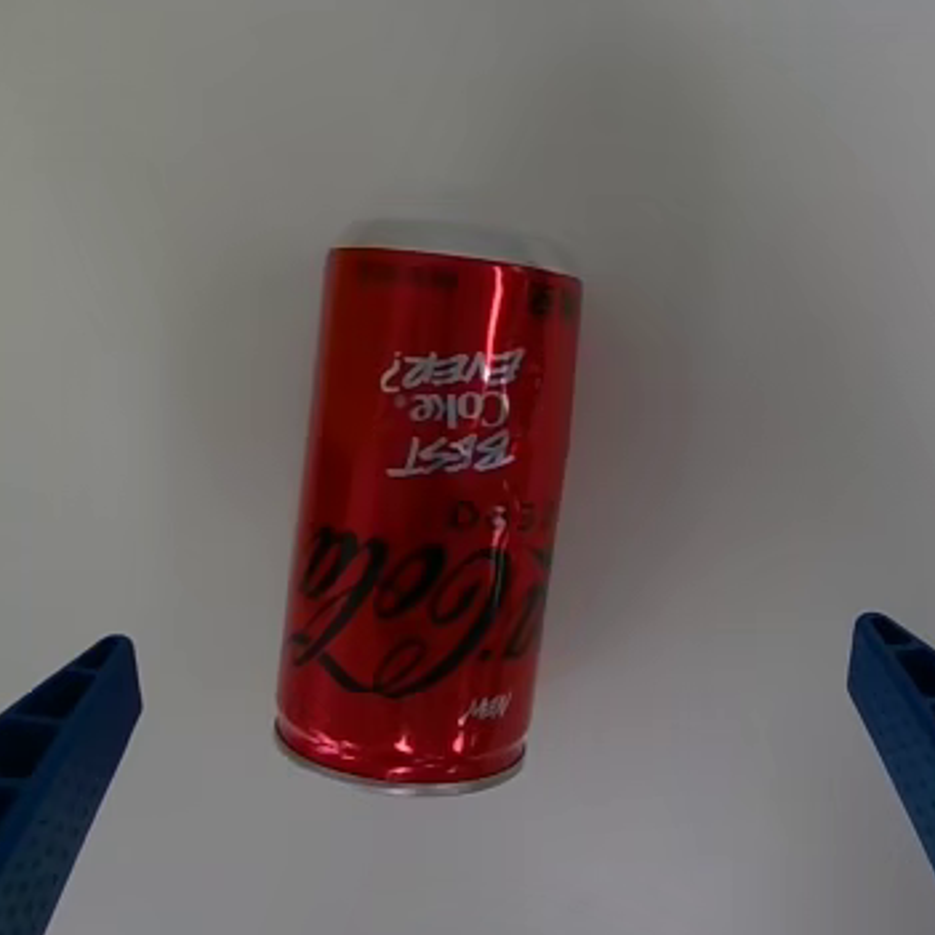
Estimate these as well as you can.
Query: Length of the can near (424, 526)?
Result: around 12.0 cm
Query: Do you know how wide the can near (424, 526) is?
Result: around 4.9 cm
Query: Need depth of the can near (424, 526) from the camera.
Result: around 19.0 cm
